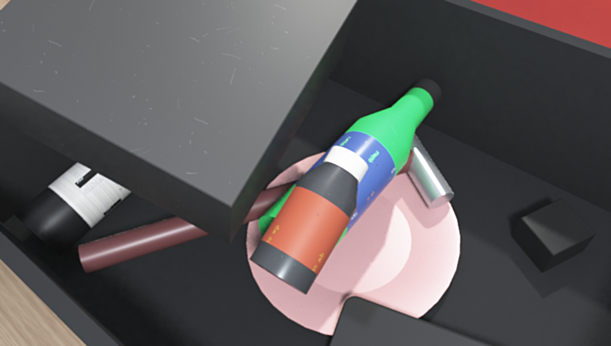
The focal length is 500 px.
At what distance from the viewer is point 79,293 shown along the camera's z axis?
19.48 inches

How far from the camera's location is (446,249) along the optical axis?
1.549 ft

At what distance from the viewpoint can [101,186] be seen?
50.8cm

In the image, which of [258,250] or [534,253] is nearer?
[258,250]

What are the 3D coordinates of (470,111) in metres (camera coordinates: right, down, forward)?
(0.171, -0.064, 0.520)

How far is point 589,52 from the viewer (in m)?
0.394

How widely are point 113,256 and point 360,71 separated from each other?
33.8 cm

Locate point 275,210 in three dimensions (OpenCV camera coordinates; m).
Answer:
(-0.023, 0.029, 0.388)

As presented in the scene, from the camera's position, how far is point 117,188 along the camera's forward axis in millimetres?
520

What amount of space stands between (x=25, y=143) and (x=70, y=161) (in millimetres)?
63

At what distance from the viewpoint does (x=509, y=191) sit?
519mm

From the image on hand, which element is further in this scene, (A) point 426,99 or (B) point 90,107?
(A) point 426,99

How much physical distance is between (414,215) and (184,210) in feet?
0.782

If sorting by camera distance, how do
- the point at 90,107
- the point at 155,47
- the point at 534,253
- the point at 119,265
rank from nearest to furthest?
the point at 90,107 → the point at 155,47 → the point at 534,253 → the point at 119,265

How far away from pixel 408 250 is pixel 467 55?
7.60 inches

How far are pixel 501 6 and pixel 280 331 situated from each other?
22.28 inches

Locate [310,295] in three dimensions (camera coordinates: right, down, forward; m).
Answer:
(0.004, 0.112, 0.462)

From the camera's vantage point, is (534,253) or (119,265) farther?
(119,265)

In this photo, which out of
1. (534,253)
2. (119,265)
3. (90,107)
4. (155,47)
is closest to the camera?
(90,107)

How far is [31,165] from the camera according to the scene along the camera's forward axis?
54.7 cm

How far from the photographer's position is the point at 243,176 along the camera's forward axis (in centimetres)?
31.9

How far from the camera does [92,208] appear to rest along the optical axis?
1.659 ft

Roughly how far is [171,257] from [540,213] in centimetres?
35.8
